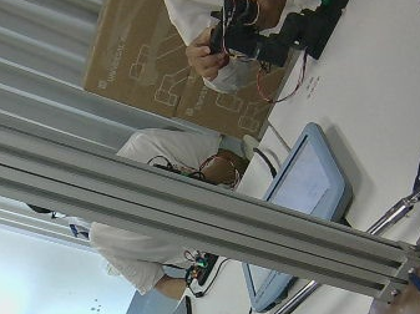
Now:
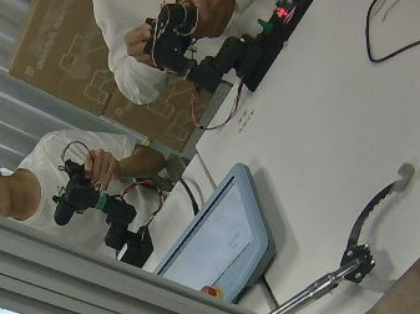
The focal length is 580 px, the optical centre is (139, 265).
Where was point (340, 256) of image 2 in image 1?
[413, 182]
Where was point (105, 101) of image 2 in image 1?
[175, 103]
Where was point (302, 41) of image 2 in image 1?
[359, 4]
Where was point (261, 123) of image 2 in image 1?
[328, 85]
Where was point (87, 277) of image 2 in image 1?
[196, 197]
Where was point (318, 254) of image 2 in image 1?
[392, 186]
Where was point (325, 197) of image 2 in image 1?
[395, 136]
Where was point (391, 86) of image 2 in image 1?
out of view
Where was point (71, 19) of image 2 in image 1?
[137, 30]
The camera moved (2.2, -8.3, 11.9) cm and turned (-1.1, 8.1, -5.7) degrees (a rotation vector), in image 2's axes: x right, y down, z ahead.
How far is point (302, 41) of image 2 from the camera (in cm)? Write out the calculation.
In image 1: (359, 4)
Lens distortion: small
With the camera's turn undone = (359, 4) rotated by (1.1, -8.1, 5.7) degrees = (295, 21)
Shift in y = 21 - 41 = -20 px
Pixels from centre = 21 - 265 = -244 px
Depth = (focal length * move down - pixels from centre * move ahead) / shift = (580 * (-8.3) - (-244) * 11.9) / (-20) = (-4814 - (-2903.6)) / (-20) = -1910.4 / (-20) = 95.5 cm
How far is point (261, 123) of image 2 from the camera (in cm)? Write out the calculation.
In image 1: (328, 85)
Lens distortion: small
With the camera's turn undone = (328, 85) rotated by (1.1, -8.1, 5.7) degrees = (258, 95)
Shift in y = 95 - 123 = -28 px
Pixels from centre = 95 - 265 = -170 px
Depth = (focal length * move down - pixels from centre * move ahead) / shift = (580 * (-8.3) - (-170) * 11.9) / (-28) = (-4814 - (-2023)) / (-28) = -2791 / (-28) = 99.7 cm
